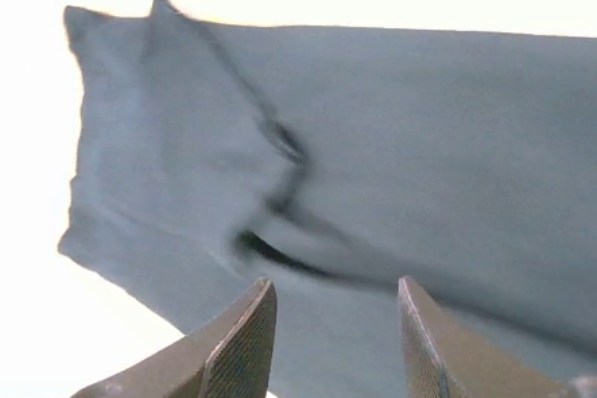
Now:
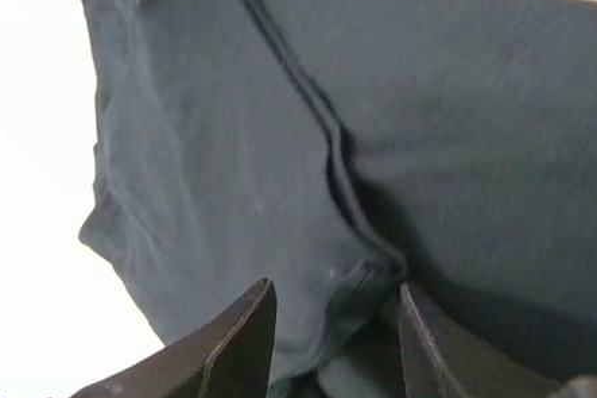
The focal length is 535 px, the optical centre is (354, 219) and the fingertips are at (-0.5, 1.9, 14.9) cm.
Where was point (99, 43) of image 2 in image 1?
[90, 98]
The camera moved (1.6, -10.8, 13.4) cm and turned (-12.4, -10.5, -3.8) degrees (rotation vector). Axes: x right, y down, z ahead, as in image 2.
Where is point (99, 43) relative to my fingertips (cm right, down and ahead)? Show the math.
Same point in image 1: (90, 98)
Lens distortion: small
Corrected for the turn = (90, 98) rotated by (12.4, 10.5, 3.8) degrees = (200, -33)
Disparity in x = 200 - 99 = 101 px
Pixels from centre = 200 - 354 = -154 px
Depth = (focal length · move right - pixels from centre · move ahead) / disparity = (535 · 1.6 - (-154) · 13.4) / 101 = (856 - (-2063.6)) / 101 = 2919.6 / 101 = 28.9 cm
Right of the camera ≈ -14.0 cm
Down from the camera ≈ -9.6 cm
From the fingertips = (right, down, depth) - fingertips = (-14.0, -9.6, 28.9) - (-0.5, 1.9, 14.9) = (-13.5, -11.5, 14.0) cm
Would closing now pinch that exact spot? no
